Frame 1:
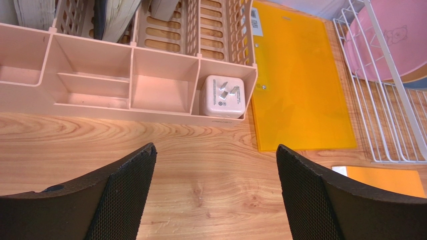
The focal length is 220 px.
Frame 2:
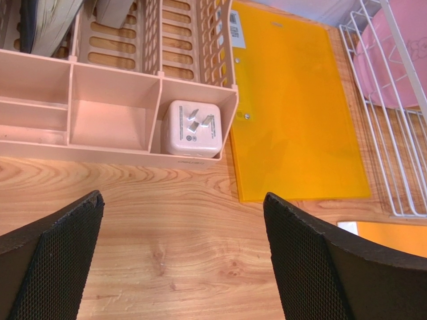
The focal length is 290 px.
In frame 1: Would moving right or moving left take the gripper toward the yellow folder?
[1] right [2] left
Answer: 1
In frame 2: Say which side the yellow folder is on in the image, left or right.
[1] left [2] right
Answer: 2
